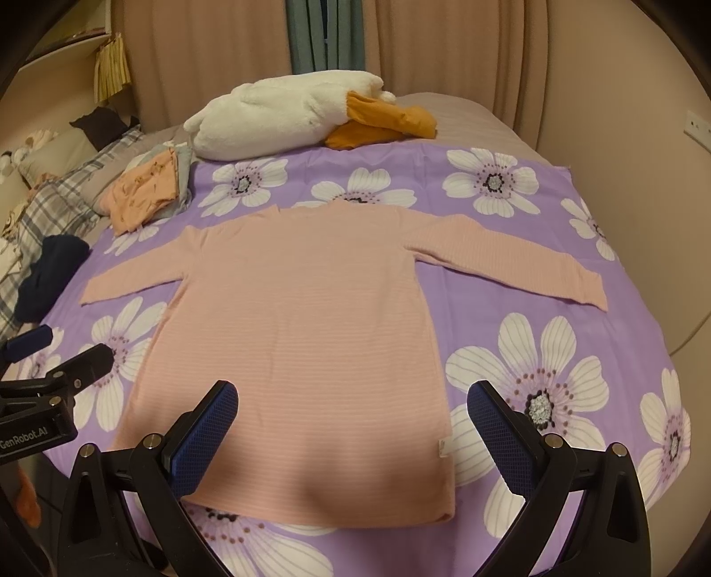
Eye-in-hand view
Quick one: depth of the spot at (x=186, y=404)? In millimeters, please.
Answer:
Approx. 256 mm.
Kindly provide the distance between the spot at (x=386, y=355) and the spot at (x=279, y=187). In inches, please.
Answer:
Approx. 19.2 in.
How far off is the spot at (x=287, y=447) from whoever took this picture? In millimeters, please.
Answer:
Approx. 229 mm.
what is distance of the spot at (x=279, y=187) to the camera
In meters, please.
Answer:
Approx. 0.581 m.
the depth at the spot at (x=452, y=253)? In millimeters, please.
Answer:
Approx. 380 mm.
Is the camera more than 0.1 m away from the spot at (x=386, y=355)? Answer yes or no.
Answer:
Yes.
